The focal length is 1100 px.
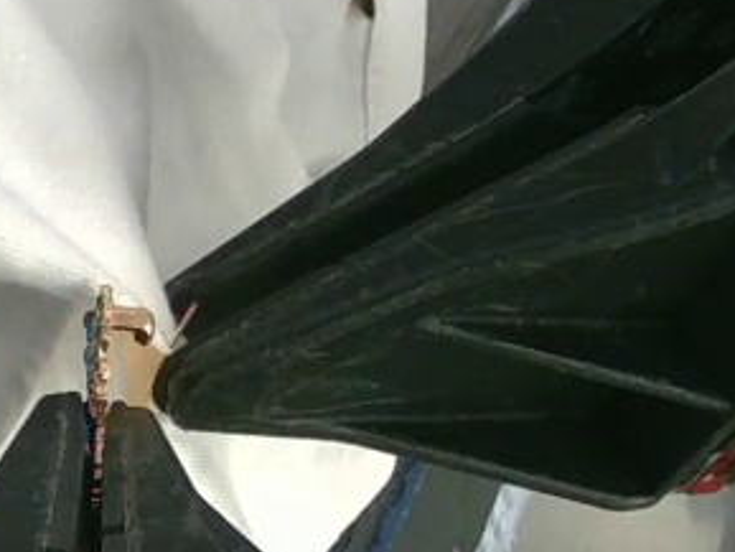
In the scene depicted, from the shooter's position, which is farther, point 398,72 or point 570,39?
point 398,72

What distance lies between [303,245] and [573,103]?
41 mm

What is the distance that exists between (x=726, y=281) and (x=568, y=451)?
0.04 meters

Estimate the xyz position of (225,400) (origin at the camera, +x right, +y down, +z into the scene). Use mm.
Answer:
(-20, 17, 151)

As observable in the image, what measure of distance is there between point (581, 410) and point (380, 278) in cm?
5.2

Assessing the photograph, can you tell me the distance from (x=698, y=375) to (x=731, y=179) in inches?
1.57

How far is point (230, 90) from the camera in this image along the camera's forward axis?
0.23 metres

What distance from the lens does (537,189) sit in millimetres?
150

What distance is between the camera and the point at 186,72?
21.9 centimetres

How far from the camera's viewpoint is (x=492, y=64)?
0.535 feet

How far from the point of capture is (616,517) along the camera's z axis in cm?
46.1

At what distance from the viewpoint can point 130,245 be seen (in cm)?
16.0

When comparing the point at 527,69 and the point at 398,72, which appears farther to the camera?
the point at 398,72

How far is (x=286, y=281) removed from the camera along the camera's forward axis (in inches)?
6.31

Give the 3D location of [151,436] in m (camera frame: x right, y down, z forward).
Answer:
(-0.025, 0.018, 0.124)

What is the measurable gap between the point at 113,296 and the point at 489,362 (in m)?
0.06

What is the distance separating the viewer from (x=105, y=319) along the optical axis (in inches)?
5.61

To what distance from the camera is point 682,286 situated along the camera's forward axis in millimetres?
171

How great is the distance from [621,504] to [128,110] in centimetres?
10.7

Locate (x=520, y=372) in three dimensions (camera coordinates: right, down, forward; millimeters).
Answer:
(21, 14, 172)
